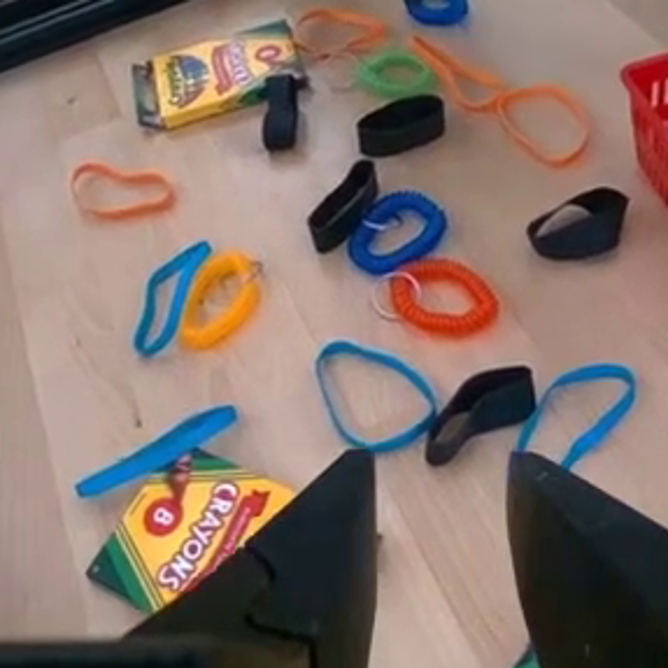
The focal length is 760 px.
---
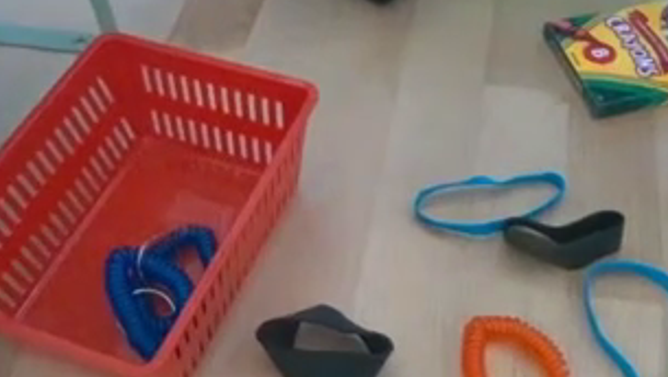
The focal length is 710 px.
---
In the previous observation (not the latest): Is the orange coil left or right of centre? Right.
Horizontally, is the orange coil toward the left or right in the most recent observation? Right.
